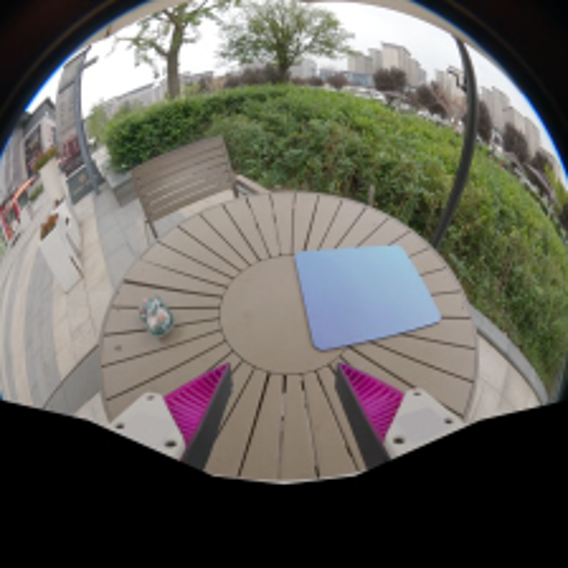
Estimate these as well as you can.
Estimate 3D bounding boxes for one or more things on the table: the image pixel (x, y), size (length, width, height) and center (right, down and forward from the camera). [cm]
- small teal figurine: [153, 313]; [8.4, 5.4, 2.7]; [-23.6, 6.3, 36.0] cm

